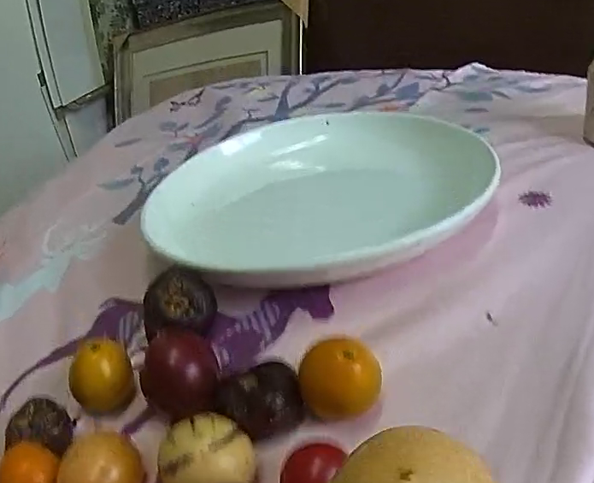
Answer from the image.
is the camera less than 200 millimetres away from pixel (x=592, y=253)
No.
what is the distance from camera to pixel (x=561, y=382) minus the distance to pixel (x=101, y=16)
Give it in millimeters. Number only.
-1340
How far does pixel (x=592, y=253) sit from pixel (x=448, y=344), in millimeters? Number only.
126
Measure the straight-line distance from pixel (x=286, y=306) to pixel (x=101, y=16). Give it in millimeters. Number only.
1626
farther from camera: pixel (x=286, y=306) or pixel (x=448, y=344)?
pixel (x=286, y=306)
